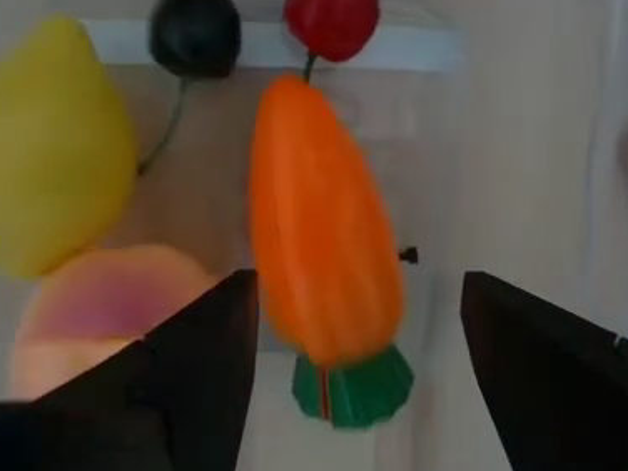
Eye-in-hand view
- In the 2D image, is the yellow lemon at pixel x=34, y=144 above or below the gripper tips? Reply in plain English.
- The yellow lemon at pixel x=34, y=144 appears above the gripper tips in the 2D image.
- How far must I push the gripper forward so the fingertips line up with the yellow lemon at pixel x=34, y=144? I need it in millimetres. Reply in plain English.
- For the fingertips to be even with the yellow lemon at pixel x=34, y=144, the arm must advance 12 millimetres.
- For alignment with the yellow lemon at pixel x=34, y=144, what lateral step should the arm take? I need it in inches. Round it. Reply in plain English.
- The lateral move that lines the hand up with the yellow lemon at pixel x=34, y=144 is 3 inches left.
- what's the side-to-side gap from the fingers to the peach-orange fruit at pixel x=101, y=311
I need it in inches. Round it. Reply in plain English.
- Compared with the fingertips, the peach-orange fruit at pixel x=101, y=311 sits off to the side by 2 inches left.
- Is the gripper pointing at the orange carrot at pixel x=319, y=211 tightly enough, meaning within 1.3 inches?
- Yes
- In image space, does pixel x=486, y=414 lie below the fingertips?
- Yes.
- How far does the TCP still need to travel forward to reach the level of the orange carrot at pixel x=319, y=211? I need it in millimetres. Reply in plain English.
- Counting only the direction the gripper points, the orange carrot at pixel x=319, y=211 is ahead of the jaw tips by 13 millimetres.
